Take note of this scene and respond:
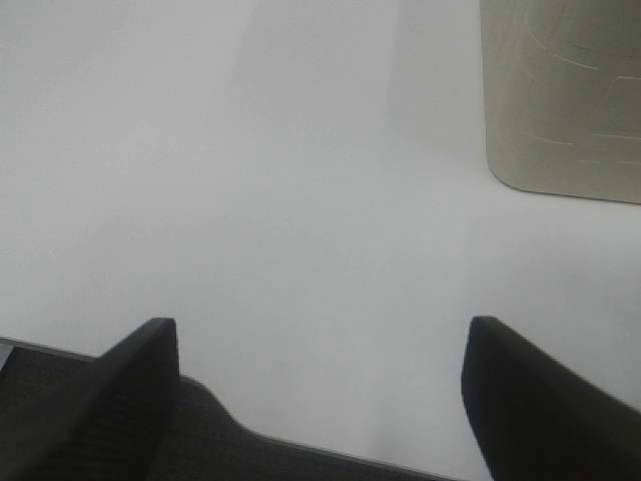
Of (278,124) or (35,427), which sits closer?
(35,427)

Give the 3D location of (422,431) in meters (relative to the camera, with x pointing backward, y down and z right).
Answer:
(-0.311, 0.128, 0.062)

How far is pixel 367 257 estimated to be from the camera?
0.375 m

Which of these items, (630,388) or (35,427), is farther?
(630,388)

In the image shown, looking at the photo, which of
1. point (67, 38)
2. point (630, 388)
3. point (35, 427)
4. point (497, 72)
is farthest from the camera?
point (67, 38)

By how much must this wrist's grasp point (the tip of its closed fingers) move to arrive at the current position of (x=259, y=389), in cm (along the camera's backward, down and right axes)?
(-20.3, 7.6, -3.9)

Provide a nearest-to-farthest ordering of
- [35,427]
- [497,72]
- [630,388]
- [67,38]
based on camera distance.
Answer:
1. [35,427]
2. [630,388]
3. [497,72]
4. [67,38]

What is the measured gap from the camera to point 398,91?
1.536ft

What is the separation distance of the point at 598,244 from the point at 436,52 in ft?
0.779

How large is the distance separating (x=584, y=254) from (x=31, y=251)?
1.350 ft

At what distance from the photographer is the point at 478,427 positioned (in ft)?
0.371

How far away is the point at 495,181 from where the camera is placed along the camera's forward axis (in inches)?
16.26

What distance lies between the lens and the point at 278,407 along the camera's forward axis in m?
0.318

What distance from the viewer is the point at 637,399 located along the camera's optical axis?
32.0cm

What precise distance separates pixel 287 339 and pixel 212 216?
117 millimetres

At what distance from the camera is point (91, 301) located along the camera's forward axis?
355 millimetres

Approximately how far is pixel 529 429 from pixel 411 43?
18.53 inches

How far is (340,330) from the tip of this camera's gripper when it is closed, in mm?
229

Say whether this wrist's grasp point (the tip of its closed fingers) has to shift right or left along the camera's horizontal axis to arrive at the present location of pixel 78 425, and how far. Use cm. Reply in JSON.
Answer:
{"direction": "left", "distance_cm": 3.6}

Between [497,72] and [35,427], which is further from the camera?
[497,72]

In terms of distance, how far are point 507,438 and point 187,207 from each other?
335 mm

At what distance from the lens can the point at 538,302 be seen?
356 mm

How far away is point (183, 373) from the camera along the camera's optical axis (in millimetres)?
328

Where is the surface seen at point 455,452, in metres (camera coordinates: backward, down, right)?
(-0.305, 0.138, 0.081)

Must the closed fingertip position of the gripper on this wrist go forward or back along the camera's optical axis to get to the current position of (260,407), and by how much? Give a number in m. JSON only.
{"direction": "forward", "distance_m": 0.198}

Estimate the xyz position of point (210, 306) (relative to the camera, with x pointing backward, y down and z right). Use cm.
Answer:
(-35.3, 5.8, -7.7)

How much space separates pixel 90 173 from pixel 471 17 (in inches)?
15.89
